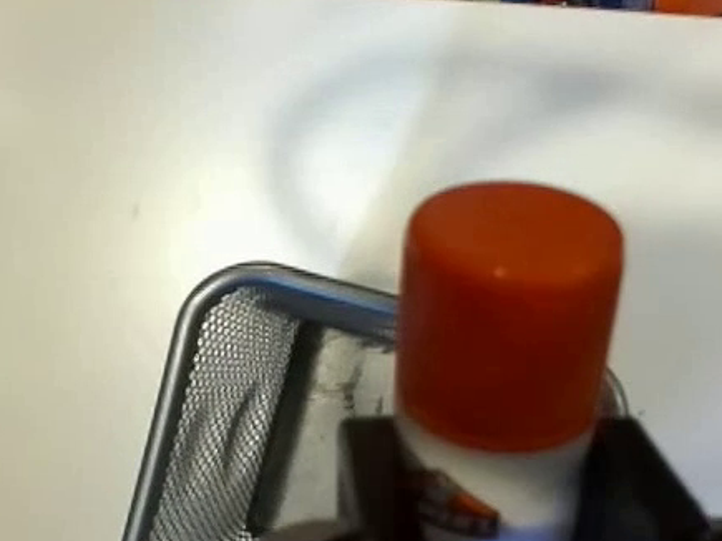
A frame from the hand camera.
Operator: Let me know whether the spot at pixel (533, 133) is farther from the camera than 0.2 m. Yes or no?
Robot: Yes.
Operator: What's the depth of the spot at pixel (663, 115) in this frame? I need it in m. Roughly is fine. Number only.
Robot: 0.37
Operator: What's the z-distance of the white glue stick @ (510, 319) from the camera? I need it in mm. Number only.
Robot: 136
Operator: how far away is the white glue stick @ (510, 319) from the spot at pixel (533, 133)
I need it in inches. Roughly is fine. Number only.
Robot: 10
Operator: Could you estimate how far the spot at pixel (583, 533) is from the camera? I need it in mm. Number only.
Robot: 170
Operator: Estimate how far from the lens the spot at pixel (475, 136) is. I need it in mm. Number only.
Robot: 373
